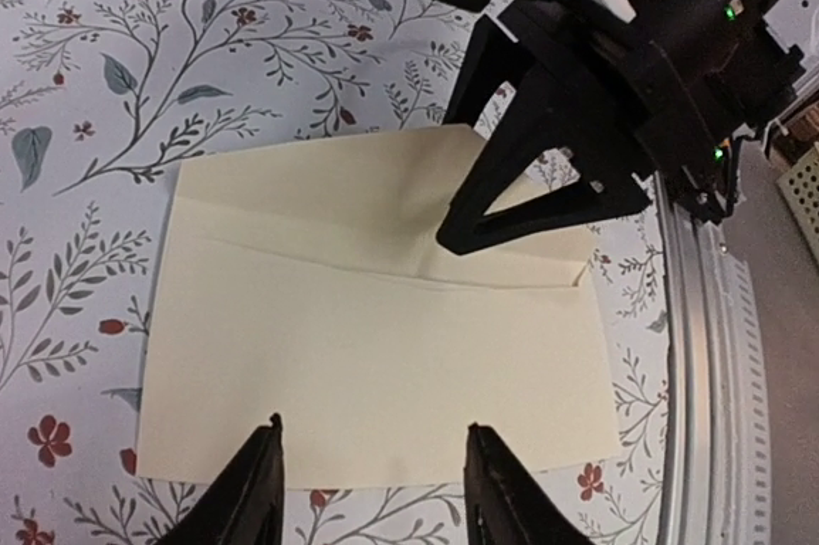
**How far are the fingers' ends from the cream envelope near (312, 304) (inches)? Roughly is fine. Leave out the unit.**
4

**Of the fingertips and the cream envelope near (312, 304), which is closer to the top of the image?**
the cream envelope near (312, 304)

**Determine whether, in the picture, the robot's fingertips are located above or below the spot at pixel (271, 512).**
above

